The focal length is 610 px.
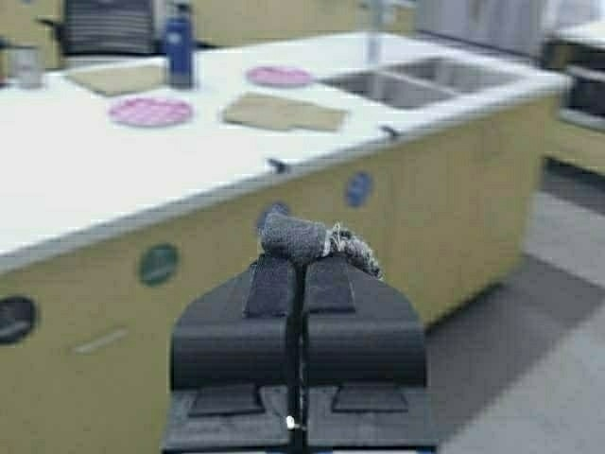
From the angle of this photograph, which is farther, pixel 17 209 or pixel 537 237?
pixel 537 237

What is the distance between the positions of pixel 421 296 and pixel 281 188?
839mm

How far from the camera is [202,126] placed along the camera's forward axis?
4.670ft

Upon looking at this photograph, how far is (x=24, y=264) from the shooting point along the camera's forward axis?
92.3 cm

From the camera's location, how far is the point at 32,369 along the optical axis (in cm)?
103.8

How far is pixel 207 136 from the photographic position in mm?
1367

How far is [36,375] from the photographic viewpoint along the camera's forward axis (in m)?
1.049

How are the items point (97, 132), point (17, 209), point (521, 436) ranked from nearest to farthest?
point (17, 209) < point (97, 132) < point (521, 436)

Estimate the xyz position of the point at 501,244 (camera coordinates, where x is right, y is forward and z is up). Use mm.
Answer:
(644, 2260, -118)

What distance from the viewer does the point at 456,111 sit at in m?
1.672

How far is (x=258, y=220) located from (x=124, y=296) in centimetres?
31.6

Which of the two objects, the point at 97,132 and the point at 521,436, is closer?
the point at 97,132

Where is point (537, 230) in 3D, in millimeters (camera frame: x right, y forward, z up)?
(955, 2774, -80)

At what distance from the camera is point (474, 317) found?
2.180 m

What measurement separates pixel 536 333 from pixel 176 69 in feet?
4.814

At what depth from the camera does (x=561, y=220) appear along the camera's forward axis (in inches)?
112.91

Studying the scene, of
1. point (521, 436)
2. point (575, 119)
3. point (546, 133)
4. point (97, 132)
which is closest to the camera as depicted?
point (97, 132)

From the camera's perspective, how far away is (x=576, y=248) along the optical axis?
8.669 feet

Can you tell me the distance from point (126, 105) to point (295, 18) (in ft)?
10.065

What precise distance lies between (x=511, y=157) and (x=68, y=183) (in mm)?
1440

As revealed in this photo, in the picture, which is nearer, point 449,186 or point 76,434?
point 76,434

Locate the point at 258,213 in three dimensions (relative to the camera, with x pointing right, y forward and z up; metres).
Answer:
(-0.144, 1.283, -0.001)

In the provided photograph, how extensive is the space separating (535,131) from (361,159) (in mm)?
912
